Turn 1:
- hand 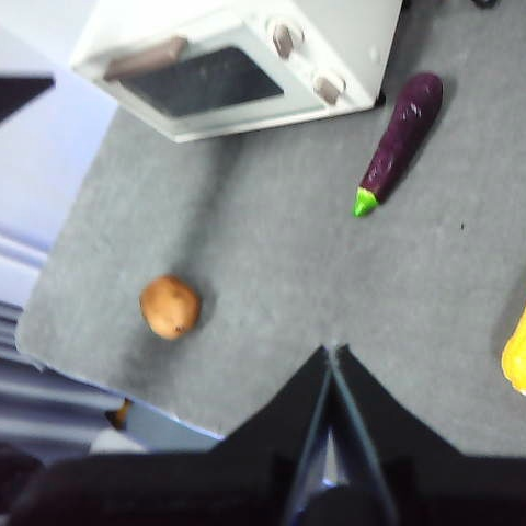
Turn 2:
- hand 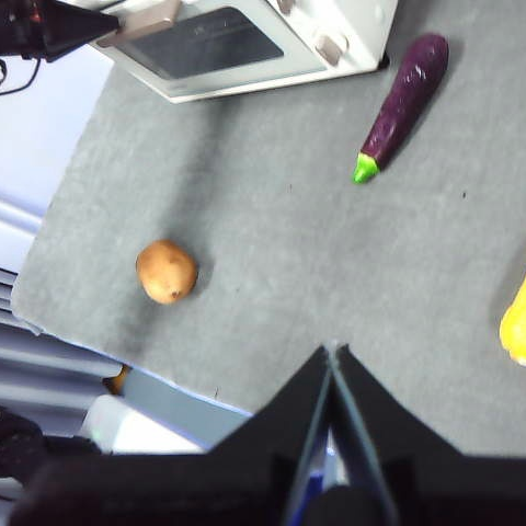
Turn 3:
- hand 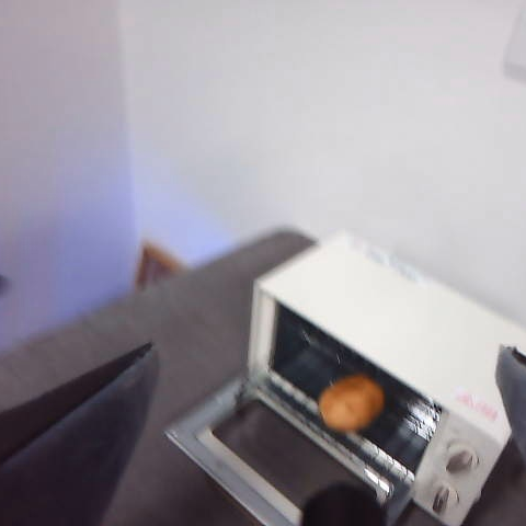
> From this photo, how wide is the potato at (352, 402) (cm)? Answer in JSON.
{"estimate_cm": 8.4}
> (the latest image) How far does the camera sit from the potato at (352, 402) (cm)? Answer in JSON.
{"estimate_cm": 60.6}
